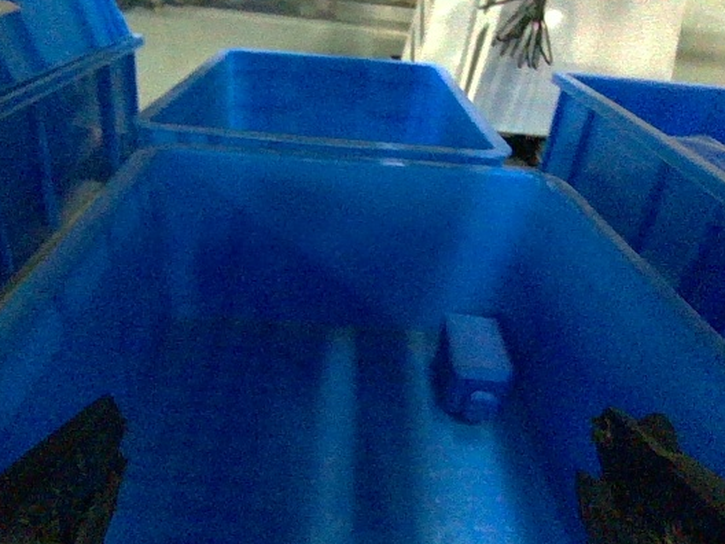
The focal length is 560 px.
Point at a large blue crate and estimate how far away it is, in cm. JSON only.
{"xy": [290, 102], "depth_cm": 81.8}
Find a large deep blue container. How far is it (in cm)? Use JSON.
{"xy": [295, 366], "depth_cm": 45.3}
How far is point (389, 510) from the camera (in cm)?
34.7
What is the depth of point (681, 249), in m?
0.495
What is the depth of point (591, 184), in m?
0.680
